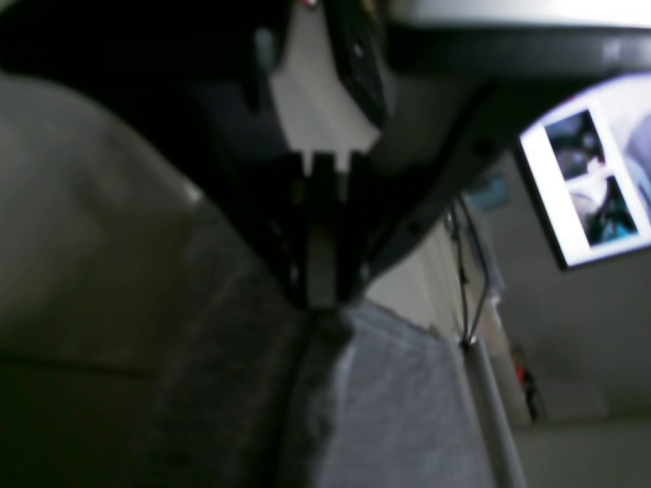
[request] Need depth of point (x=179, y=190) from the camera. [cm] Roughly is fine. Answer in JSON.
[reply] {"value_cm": 16}
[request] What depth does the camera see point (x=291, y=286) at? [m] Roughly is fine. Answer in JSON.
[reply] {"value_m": 0.10}
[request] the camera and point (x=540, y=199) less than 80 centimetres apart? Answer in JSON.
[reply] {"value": true}
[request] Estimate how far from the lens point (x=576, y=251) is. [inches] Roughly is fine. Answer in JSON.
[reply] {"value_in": 24}
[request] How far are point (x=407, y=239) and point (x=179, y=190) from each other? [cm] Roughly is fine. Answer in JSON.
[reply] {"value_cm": 11}
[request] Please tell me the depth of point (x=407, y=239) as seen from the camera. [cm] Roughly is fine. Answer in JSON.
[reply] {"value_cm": 8}
